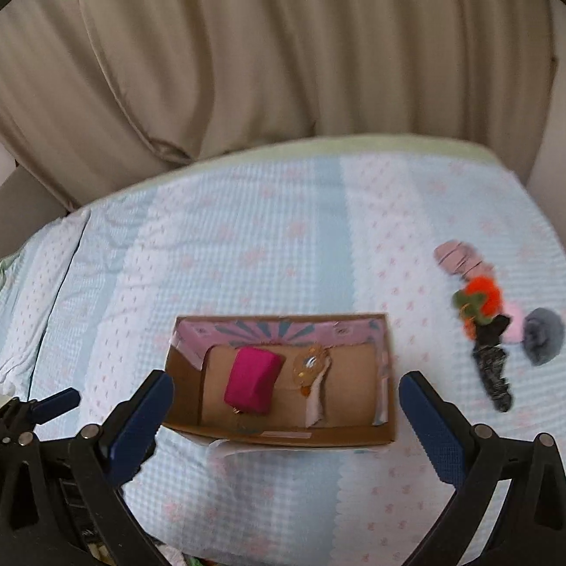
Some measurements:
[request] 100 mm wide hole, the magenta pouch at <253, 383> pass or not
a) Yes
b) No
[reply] a
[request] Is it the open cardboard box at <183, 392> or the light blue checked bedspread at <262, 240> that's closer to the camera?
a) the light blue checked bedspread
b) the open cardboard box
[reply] b
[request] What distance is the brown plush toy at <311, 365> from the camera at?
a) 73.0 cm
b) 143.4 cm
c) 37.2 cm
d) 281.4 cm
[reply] c
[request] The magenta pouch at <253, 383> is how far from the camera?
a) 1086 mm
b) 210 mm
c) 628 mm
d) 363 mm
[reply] d
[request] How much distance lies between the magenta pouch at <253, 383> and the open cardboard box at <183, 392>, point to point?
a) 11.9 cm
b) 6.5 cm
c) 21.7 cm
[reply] a
